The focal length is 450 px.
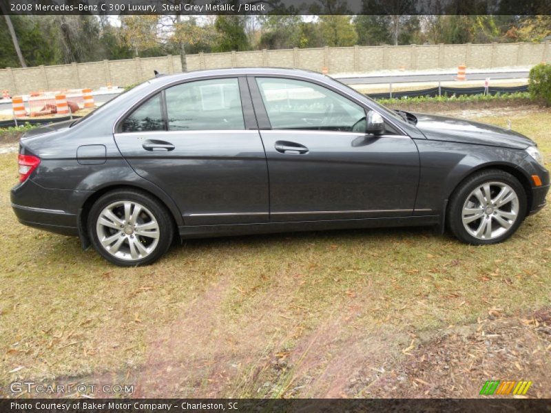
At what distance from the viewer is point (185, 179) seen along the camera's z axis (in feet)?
12.6

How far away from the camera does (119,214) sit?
397 centimetres

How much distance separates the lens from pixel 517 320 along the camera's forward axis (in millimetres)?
3090

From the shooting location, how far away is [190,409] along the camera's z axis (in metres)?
2.50

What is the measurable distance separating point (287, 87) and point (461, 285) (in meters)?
2.21

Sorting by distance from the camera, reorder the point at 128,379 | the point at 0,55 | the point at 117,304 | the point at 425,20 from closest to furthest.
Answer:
the point at 128,379, the point at 117,304, the point at 0,55, the point at 425,20

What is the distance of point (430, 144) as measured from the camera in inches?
155

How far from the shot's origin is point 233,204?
3959 mm

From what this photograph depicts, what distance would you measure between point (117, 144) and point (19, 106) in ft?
56.2

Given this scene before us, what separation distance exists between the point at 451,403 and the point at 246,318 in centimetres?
147

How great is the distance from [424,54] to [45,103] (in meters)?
31.9

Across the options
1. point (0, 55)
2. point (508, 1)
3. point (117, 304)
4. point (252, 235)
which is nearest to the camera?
point (117, 304)

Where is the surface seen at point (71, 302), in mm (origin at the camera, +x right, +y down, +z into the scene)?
(-1645, 774, 3621)

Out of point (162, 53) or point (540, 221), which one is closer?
point (540, 221)

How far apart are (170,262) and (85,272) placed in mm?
770

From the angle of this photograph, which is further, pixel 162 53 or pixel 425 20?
pixel 425 20

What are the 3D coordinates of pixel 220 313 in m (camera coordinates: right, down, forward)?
(-0.42, 0.80, 3.37)

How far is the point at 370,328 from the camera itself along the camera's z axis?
309 centimetres

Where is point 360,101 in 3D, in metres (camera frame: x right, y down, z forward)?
(0.75, -0.92, 3.94)

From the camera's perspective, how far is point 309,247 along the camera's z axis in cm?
436

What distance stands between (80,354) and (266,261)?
5.73ft

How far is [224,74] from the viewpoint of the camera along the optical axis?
157 inches

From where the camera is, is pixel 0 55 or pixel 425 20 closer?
pixel 0 55
